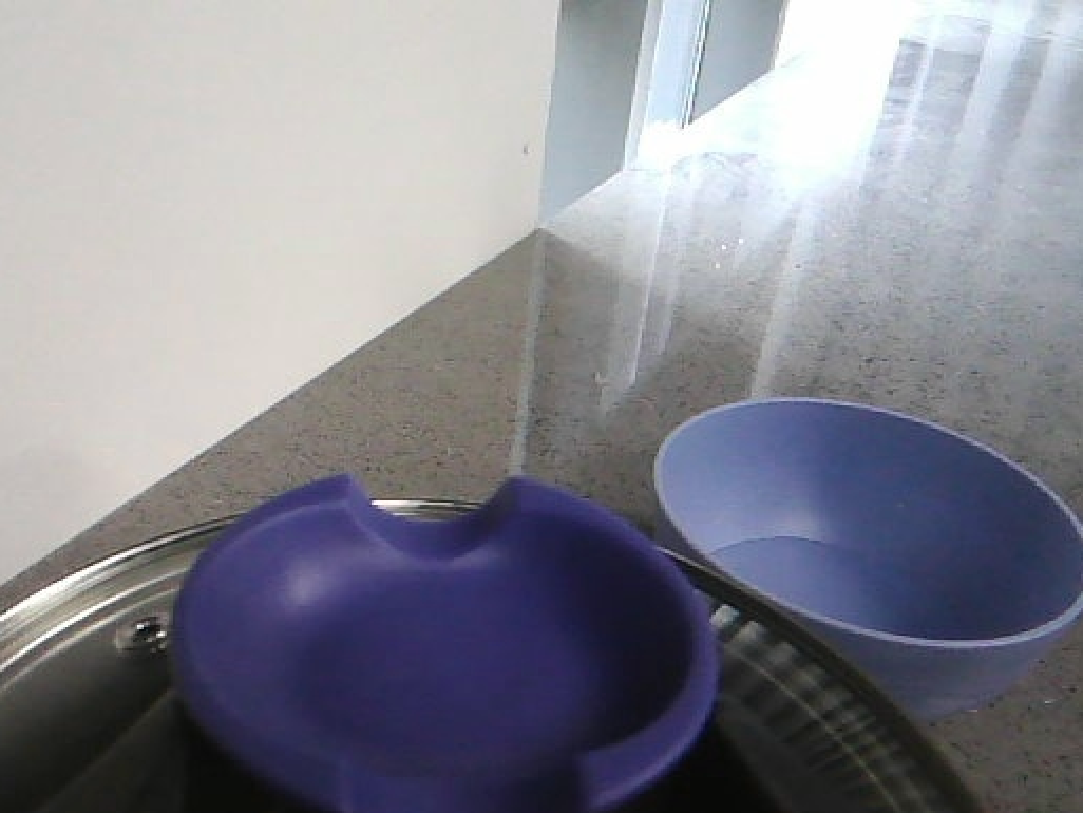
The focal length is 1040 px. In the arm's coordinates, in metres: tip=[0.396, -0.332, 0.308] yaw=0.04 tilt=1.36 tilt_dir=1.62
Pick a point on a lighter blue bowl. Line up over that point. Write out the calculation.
Lighter blue bowl: pixel (921, 550)
Spot straight below the gripper: (451, 761)
Error right in the image ≈ 0.195 m
Error up in the image ≈ 0.258 m
Image right, in the arm's axes = (cos(yaw), sin(yaw)) = (cos(0.04), sin(0.04)) = (0.999, 0.040)
Image up, in the arm's axes = (-sin(yaw), cos(yaw)) = (-0.040, 0.999)
Move = error right × image right + error up × image up = 0.195 × (0.999, 0.040) + 0.258 × (-0.040, 0.999) = (0.184, 0.266) m
New position = tip + move = (0.396, -0.332) + (0.184, 0.266) = (0.580, -0.066) m
Distance to move = √(0.184² + 0.266²) = 0.323 m
Lined up before moving (within 0.02 m)? 0.323 ≥ 0.02, so no
